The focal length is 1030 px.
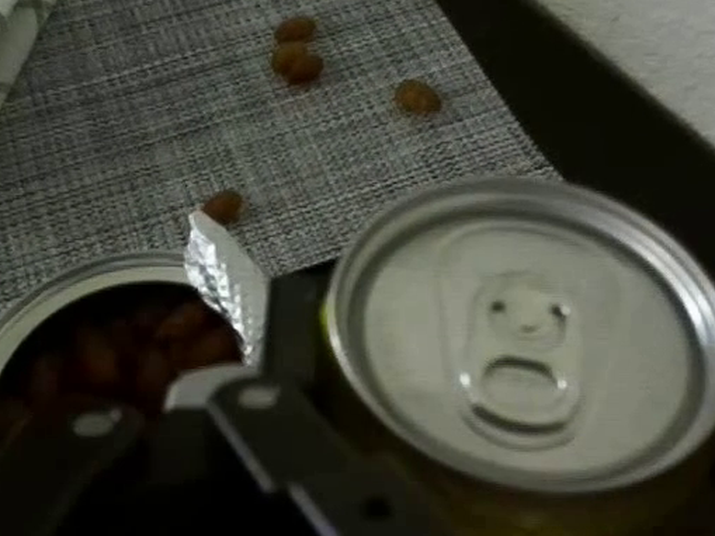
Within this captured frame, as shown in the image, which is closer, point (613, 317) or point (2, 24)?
point (613, 317)

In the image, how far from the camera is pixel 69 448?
0.358 feet

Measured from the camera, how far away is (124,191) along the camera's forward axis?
0.358 meters

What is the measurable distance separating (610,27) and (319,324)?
0.282 metres

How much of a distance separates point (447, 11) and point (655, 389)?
0.972 ft

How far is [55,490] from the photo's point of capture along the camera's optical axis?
0.103 meters

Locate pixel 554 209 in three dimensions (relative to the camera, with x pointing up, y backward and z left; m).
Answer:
(0.009, -0.164, -0.031)

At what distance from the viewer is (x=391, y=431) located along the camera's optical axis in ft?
0.442

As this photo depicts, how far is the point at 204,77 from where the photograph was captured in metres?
0.392

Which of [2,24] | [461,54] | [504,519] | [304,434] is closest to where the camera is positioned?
[304,434]

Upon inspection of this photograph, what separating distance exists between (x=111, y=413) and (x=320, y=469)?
1.12 inches

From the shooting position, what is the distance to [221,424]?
4.64 inches

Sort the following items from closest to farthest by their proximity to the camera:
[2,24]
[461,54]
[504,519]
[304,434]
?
1. [304,434]
2. [504,519]
3. [2,24]
4. [461,54]

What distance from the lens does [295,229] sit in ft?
1.139

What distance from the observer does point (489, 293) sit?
6.11 inches

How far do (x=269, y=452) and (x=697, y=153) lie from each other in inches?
11.77

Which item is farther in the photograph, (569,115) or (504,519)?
(569,115)

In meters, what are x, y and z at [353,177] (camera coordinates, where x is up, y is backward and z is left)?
(0.032, -0.361, 0.002)

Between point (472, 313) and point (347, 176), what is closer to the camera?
point (472, 313)

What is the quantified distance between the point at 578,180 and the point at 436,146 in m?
0.051

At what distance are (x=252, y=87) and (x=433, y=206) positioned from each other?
0.784 ft

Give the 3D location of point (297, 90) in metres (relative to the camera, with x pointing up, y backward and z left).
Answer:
(0.068, -0.387, 0.023)

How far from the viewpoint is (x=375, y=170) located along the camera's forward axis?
14.28 inches
